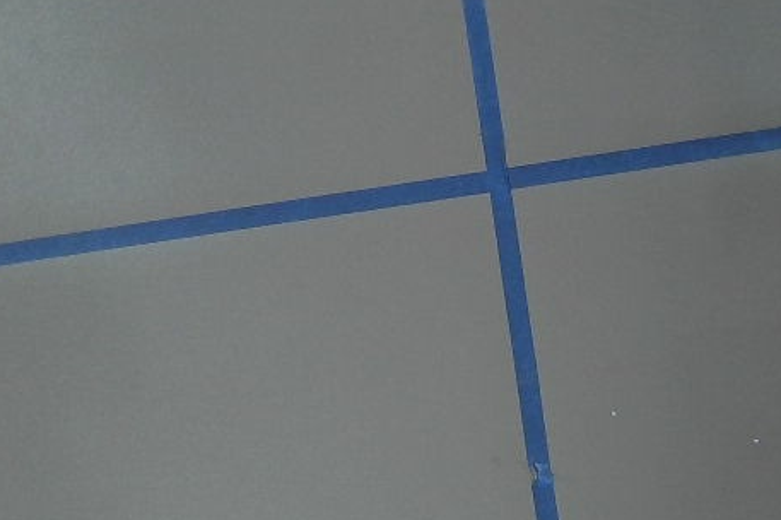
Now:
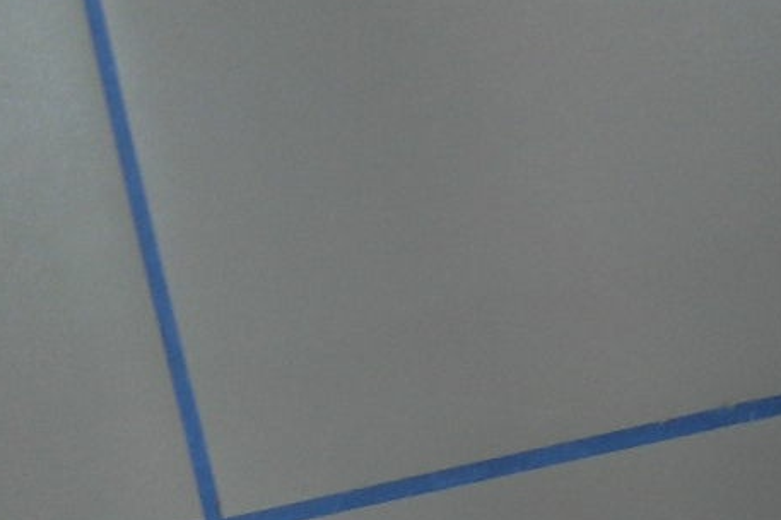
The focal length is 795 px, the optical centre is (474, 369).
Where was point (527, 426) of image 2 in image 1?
out of view
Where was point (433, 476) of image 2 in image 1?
[754, 136]
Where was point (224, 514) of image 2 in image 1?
[509, 164]
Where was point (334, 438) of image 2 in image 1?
[643, 85]
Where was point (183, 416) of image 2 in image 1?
[467, 47]
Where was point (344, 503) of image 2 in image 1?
[648, 160]
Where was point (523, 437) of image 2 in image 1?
out of view
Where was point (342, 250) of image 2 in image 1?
out of view
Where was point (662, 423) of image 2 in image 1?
out of view
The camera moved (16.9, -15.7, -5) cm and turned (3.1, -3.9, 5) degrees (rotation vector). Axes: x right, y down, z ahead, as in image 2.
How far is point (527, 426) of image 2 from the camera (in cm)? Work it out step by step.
Match in image 1: out of view, so can't triangulate
Depth by eye ≈ 41.3 cm
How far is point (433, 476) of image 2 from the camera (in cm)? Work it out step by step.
Match in image 1: (754, 136)
Lens distortion: small
With the camera's turn undone = (754, 136) rotated by (-3.1, 3.9, -5) degrees = (792, 151)
Disparity in x = 792 - 433 = 359 px
Pixels from centre = 792 - 474 = 318 px
Depth = (focal length * move right - pixels from centre * move ahead) / disparity = (795 * 16.9 - 318 * (-5)) / 359 = (13435.5 - (-1590)) / 359 = 15025.5 / 359 = 41.9 cm
